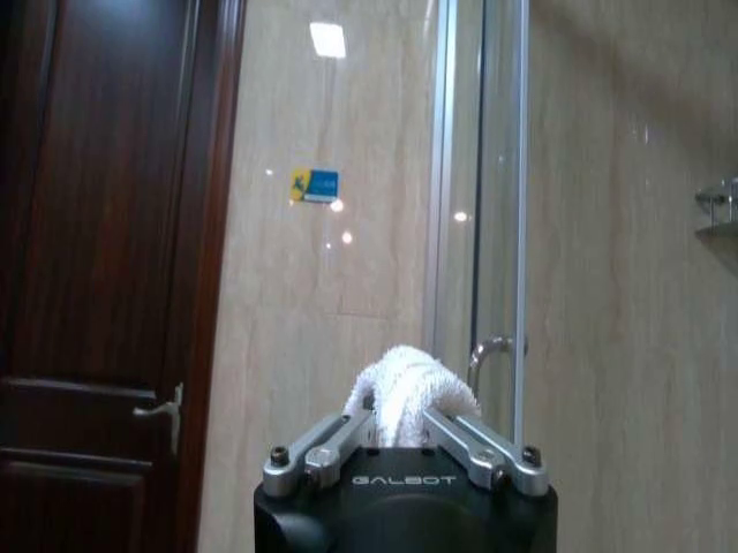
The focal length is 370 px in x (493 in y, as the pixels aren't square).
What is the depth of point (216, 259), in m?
0.921
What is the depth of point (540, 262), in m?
0.912
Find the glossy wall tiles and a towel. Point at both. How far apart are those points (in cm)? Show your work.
Glossy wall tiles: pixel (329, 42), depth ≈ 97.9 cm
Towel: pixel (404, 391), depth ≈ 16.3 cm
Difference in the image plane ≈ 52.8 cm
Depth difference = 97.9 − 16.3 = 81.6 cm
Distance = √(difference in the image plane² + depth difference²) = √(52.8² + 81.6²) = 97.2 cm
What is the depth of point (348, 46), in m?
0.976
